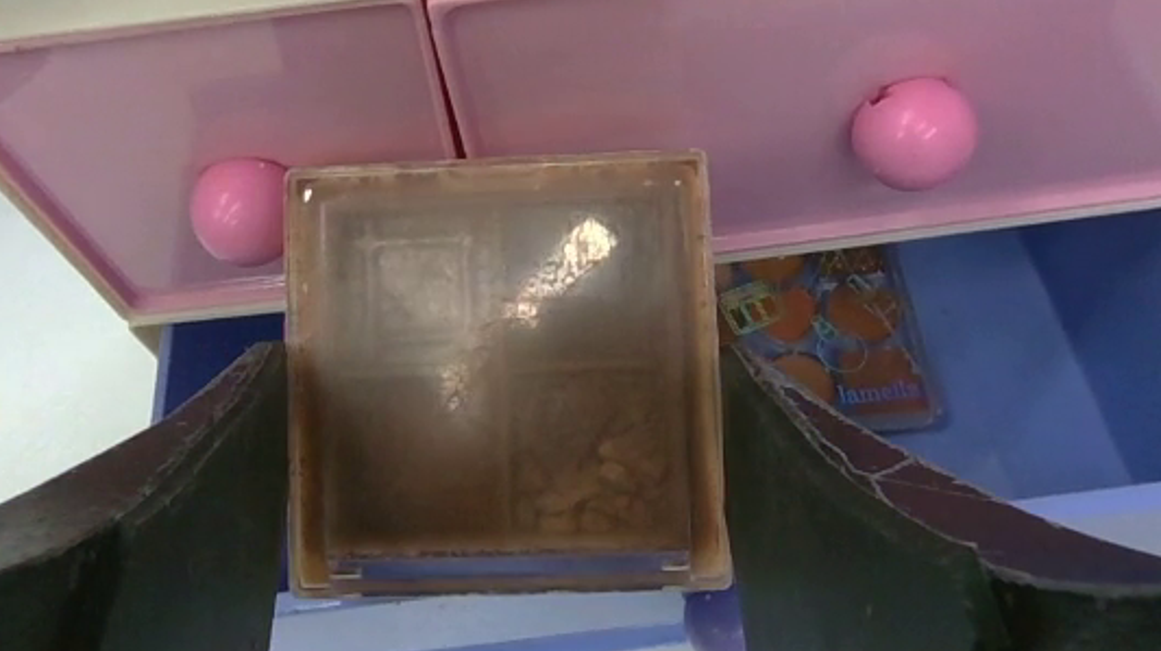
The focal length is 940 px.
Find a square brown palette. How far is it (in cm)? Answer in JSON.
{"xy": [495, 321], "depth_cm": 13.8}
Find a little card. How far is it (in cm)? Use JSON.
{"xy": [833, 329], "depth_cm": 25.0}
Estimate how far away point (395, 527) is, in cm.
13.4
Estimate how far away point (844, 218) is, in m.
0.188
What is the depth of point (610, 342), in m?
0.138
